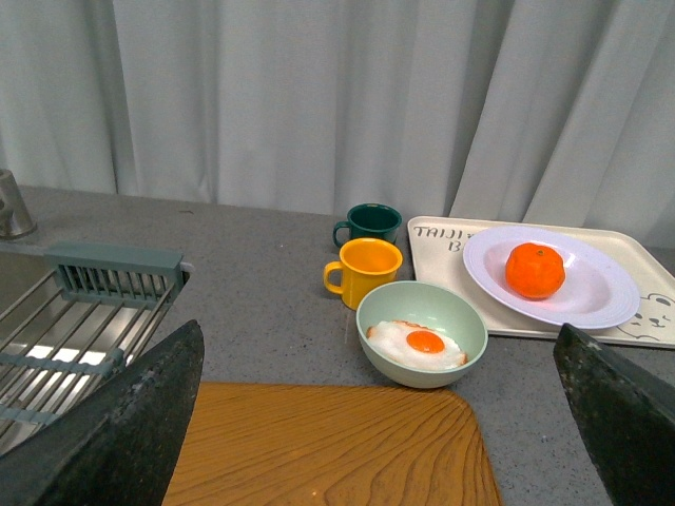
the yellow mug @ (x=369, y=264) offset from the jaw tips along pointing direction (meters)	0.377
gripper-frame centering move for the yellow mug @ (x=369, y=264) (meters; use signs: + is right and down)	(0.032, 0.204)
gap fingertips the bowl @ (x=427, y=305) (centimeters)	39.2
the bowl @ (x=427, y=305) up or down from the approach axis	down
